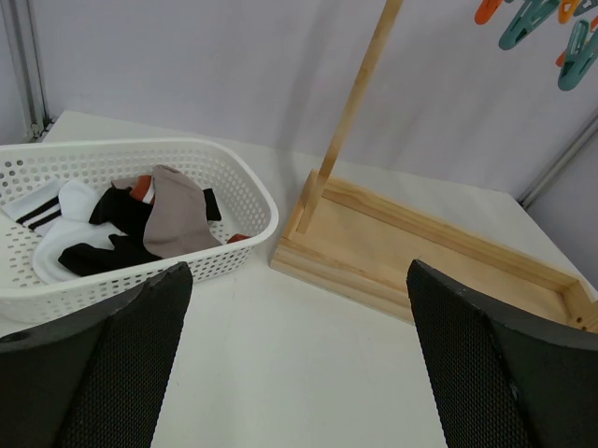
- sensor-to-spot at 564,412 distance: 64 mm
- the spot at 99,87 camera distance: 664 mm
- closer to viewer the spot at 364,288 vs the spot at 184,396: the spot at 184,396
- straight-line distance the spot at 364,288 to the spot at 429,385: 151 mm
